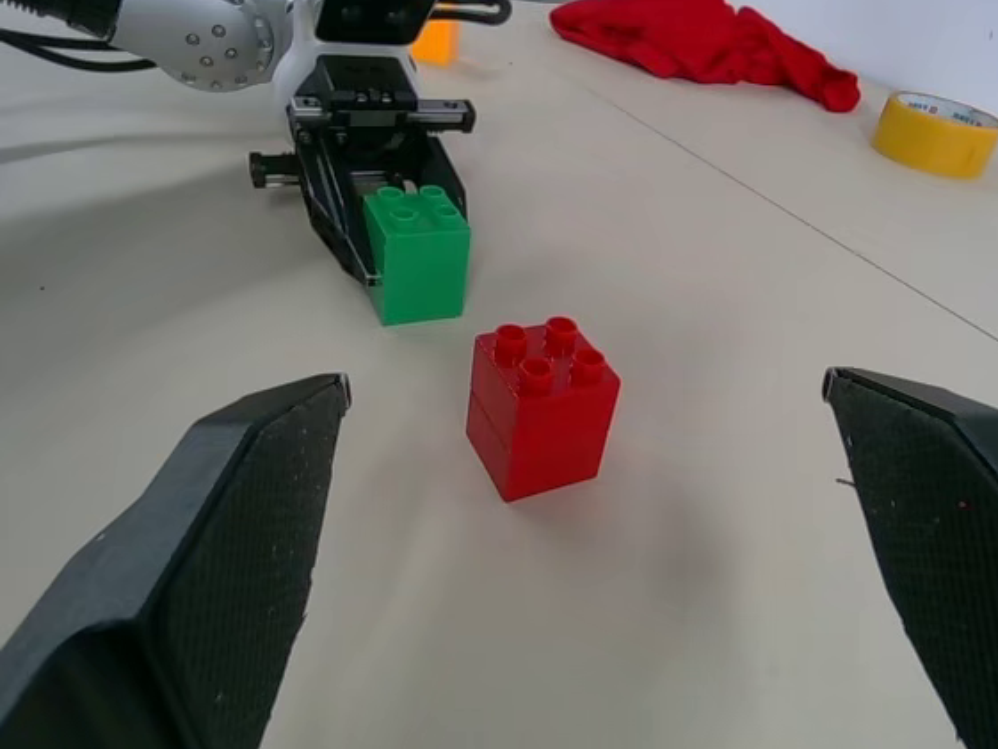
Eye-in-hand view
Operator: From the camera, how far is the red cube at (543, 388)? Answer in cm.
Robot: The red cube at (543, 388) sits about 18.4 cm away.
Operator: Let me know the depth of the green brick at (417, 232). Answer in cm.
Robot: I'd say 24.7 cm.
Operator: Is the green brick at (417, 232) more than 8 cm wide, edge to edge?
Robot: no
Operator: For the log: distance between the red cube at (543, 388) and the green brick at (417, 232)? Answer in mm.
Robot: Just about 92 mm.
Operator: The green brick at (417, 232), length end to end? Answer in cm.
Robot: Around 4.6 cm, longest side.
